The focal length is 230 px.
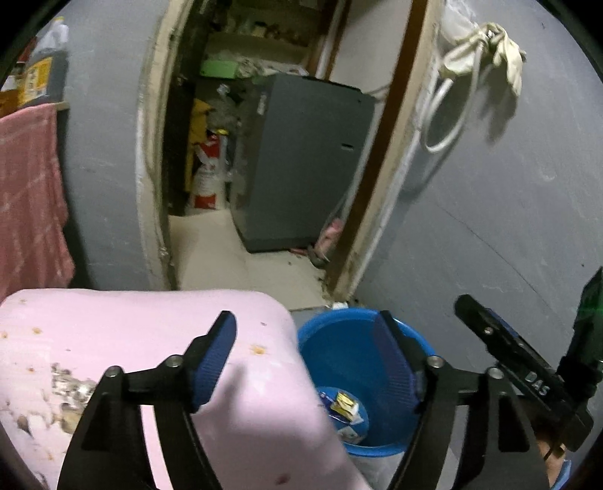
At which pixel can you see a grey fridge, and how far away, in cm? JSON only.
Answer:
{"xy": [301, 158], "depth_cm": 92.5}

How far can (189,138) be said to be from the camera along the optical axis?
113.7 centimetres

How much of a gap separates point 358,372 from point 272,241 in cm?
81.0

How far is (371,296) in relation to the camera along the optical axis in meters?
0.981

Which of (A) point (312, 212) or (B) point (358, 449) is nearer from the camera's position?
(B) point (358, 449)

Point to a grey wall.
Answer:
(508,188)

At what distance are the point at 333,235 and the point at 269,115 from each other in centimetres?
64.9

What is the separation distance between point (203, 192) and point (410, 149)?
1.208 m

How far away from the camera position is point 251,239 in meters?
1.105

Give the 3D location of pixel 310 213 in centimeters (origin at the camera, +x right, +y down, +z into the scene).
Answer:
(4.0, -19.6, 112.4)

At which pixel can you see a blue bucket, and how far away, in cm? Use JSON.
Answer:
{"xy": [339, 354], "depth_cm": 44.9}

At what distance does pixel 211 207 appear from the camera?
1.407 meters

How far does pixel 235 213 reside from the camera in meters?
1.275

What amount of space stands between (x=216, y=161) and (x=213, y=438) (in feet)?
4.692

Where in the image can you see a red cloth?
(29,188)

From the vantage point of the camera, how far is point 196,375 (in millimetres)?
66

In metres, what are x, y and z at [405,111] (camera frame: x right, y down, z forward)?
(0.322, -0.445, 0.573)

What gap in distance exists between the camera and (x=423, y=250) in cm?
72.0

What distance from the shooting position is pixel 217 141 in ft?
4.052

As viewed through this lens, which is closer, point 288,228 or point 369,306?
point 369,306

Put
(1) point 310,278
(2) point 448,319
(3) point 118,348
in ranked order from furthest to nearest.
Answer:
(1) point 310,278 → (2) point 448,319 → (3) point 118,348
